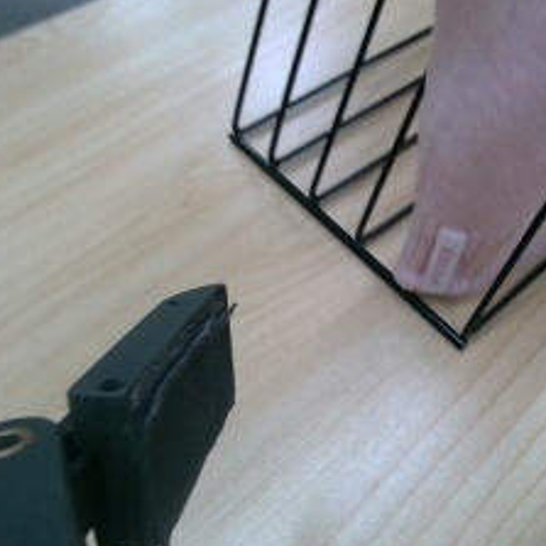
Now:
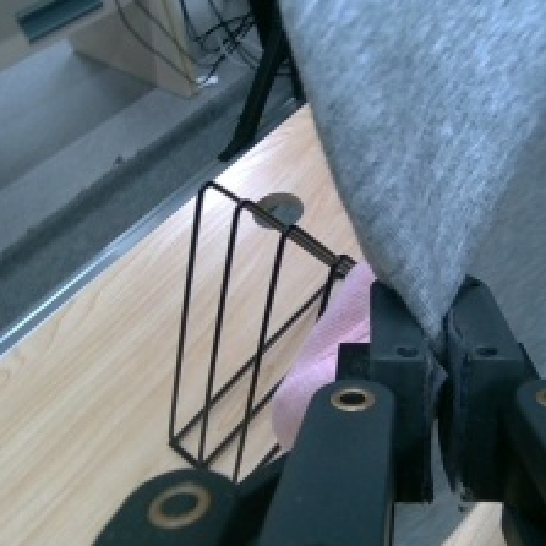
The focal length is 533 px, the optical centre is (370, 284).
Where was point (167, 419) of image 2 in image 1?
[230, 113]
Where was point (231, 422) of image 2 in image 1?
[314, 129]
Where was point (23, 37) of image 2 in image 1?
out of view
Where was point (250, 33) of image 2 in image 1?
out of view
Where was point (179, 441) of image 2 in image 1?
[244, 136]
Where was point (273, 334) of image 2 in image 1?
[375, 54]
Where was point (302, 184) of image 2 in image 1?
out of view
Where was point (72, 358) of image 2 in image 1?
[119, 39]
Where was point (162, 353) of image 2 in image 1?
[234, 51]
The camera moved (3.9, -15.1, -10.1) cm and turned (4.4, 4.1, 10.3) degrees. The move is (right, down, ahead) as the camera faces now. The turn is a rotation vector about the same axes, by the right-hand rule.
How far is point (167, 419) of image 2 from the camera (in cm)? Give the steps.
In image 1: (230, 113)
Lens distortion: small
With the camera's turn undone = (230, 113) rotated by (-4.4, -4.1, -10.3) degrees = (167, 185)
Shift in y = 185 - 419 = -234 px
Pixels from centre = 185 - 284 = -99 px
Depth = (focal length * move down - pixels from centre * move ahead) / shift = (533 * (-15.1) - (-99) * (-10.1)) / (-234) = (-8048.3 - 999.9) / (-234) = -9048.2 / (-234) = 38.7 cm
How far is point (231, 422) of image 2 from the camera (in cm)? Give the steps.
In image 1: (314, 129)
Lens distortion: small
With the camera's turn undone = (314, 129) rotated by (-4.4, -4.1, -10.3) degrees = (254, 186)
Shift in y = 186 - 422 = -236 px
Pixels from centre = 186 - 284 = -98 px
Depth = (focal length * move down - pixels from centre * move ahead) / shift = (533 * (-15.1) - (-98) * (-10.1)) / (-236) = (-8048.3 - 989.8) / (-236) = -9038.1 / (-236) = 38.3 cm
